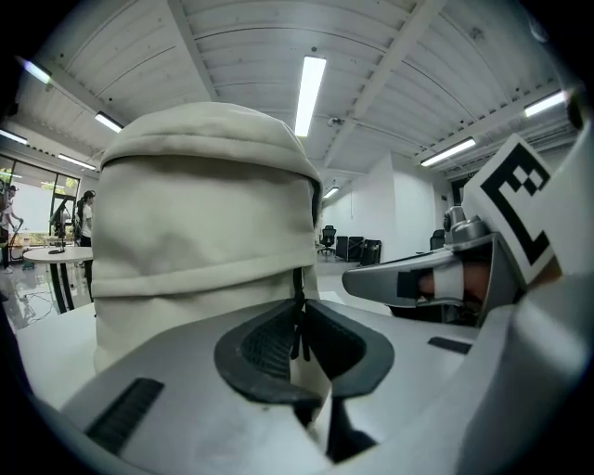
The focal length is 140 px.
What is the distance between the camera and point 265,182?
0.418ft

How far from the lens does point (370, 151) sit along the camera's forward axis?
271.6cm

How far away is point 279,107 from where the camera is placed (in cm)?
167.5

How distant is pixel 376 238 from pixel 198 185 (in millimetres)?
3604

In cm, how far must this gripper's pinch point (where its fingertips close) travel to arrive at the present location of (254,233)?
7.1

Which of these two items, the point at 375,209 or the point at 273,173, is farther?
the point at 375,209

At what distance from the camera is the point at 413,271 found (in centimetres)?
7.9

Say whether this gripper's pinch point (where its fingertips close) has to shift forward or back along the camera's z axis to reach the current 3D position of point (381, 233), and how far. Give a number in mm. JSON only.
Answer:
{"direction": "forward", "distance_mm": 2838}

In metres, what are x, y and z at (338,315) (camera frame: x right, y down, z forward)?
(0.024, 0.050, 0.077)

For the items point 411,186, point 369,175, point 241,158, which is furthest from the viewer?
point 369,175

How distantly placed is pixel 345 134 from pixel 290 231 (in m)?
2.717

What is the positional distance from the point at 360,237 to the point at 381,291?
371.2cm

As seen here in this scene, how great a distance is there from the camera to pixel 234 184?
0.382 feet

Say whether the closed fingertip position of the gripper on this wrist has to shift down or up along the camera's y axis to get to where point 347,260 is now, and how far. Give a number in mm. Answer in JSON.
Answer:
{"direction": "down", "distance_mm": 625}

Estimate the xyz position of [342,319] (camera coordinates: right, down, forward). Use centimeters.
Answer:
(2.5, 5.0, 7.2)

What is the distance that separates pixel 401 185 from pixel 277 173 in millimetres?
3477

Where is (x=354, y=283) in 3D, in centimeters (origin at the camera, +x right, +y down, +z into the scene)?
(5.4, 4.8, 12.6)

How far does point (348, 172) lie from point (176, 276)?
4.013 metres

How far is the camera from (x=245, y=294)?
10.5cm

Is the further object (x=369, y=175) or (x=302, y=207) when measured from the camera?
(x=369, y=175)

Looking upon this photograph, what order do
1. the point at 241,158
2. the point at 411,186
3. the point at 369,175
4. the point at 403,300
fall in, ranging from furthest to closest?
the point at 369,175 > the point at 411,186 > the point at 241,158 > the point at 403,300

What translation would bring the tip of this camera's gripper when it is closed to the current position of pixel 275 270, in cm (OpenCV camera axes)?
(-2.7, -2.3, 0.2)

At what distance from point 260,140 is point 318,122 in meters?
2.680

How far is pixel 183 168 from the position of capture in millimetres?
100

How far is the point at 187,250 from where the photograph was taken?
9.3cm

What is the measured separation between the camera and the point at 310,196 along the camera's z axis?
14.4 centimetres
